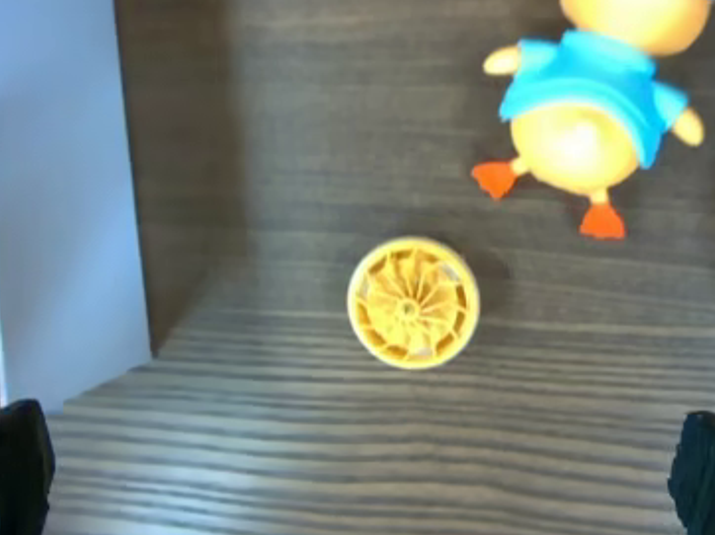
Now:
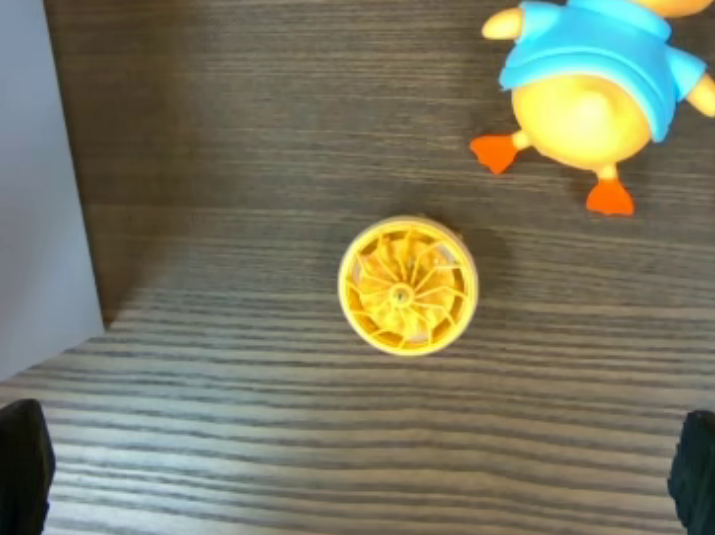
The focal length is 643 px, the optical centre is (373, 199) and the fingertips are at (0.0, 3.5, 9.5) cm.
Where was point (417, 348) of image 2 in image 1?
[421, 361]
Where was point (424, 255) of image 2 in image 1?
[429, 273]
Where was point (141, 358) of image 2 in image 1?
[173, 374]
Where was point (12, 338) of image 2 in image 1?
[70, 342]
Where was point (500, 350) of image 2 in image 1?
[500, 366]
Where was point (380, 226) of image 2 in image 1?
[387, 245]
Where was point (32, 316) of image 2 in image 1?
[86, 323]
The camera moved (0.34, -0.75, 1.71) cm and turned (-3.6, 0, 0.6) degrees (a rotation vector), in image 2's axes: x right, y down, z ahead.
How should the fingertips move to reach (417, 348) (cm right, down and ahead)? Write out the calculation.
Match in image 1: (421, 361)
Lens distortion: small
With the camera's turn undone = (421, 361) rotated by (3.6, 0, -0.6) degrees = (422, 318)
Parallax in y = 318 - 348 = -30 px
Pixels from centre = 318 - 199 = 119 px
Depth = (focal length * move down - pixels from centre * move ahead) / parallax = (643 * (-0.75) - 119 * 1.71) / (-30) = (-482.25 - 203.49) / (-30) = -685.74 / (-30) = 22.9 cm
Right of the camera = (x - centre x) * depth / focal length = (417 - 373) * 22.9 / 643 = 1.6 cm
Down from the camera = (y - centre y) * depth / focal length = (348 - 199) * 22.9 / 643 = 5.3 cm
From the fingertips = (right, down, depth) - fingertips = (1.6, 5.3, 22.9) - (0.0, 3.5, 9.5) = (1.6, 1.8, 13.4) cm
Would the fingertips close on that exact spot? no
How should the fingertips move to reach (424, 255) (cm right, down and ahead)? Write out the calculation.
Match in image 1: (429, 273)
Lens distortion: small
With the camera's turn undone = (429, 273) rotated by (3.6, 0, -0.6) degrees = (429, 232)
Parallax in y = 232 - 255 = -23 px
Pixels from centre = 232 - 199 = 33 px
Depth = (focal length * move down - pixels from centre * move ahead) / parallax = (643 * (-0.75) - 33 * 1.71) / (-23) = (-482.25 - 56.43) / (-23) = -538.68 / (-23) = 23.4 cm
Right of the camera = (x - centre x) * depth / focal length = (424 - 373) * 23.4 / 643 = 1.9 cm
Down from the camera = (y - centre y) * depth / focal length = (255 - 199) * 23.4 / 643 = 2.0 cm
From the fingertips = (right, down, depth) - fingertips = (1.9, 2.0, 23.4) - (0.0, 3.5, 9.5) = (1.9, -1.5, 13.9) cm
Would the fingertips close on that exact spot? no
